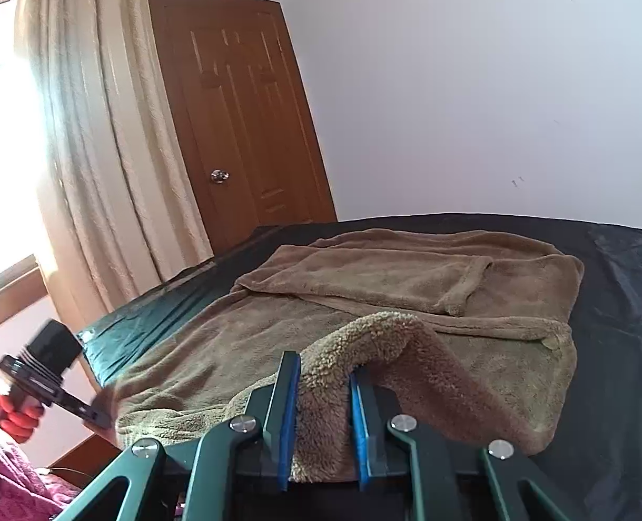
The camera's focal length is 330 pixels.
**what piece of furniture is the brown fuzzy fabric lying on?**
bed

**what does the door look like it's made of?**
wood

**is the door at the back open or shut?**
shut

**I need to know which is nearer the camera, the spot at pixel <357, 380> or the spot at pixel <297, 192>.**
The spot at pixel <357, 380>.

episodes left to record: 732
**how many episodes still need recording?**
732 episodes

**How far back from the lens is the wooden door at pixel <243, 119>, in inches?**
Approximately 64.0 in.

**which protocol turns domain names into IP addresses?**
DNS

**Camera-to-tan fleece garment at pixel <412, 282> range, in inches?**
Approximately 15.1 in.

